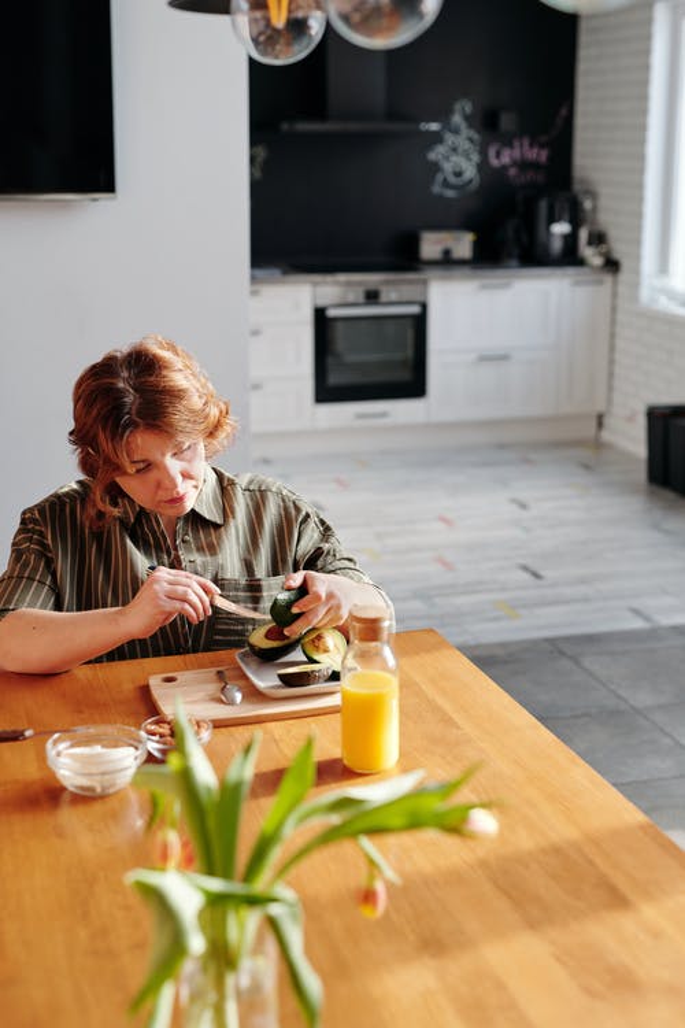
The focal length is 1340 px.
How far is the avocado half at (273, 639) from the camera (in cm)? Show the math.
Edge pixels: (253, 630), (288, 654)
Real size ≈ 6.2 cm
Size in pixels = √((288 − 253)² + (654 − 630)²) = 42 px
Distance = focal length × real size / size in pixels = 1340 × 6.2 / 42 = 197.8 cm
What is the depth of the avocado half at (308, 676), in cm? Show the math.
Edge pixels: (279, 680), (332, 670)
Real size ≈ 7.6 cm
Size in pixels = √((332 − 279)² + (680 − 670)²) = 54 px
Distance = focal length × real size / size in pixels = 1340 × 7.6 / 54 = 188.6 cm
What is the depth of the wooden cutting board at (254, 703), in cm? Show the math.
Edge pixels: (153, 703), (339, 684)
Real size ≈ 26.1 cm
Size in pixels = √((339 − 153)² + (703 − 684)²) = 187 px
Distance = focal length × real size / size in pixels = 1340 × 26.1 / 187 = 187.0 cm
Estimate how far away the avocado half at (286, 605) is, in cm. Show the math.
Edge pixels: (295, 588), (283, 628)
Real size ≈ 6.1 cm
Size in pixels = √((295 − 283)² + (628 − 588)²) = 42 px
Distance = focal length × real size / size in pixels = 1340 × 6.1 / 42 = 194.6 cm
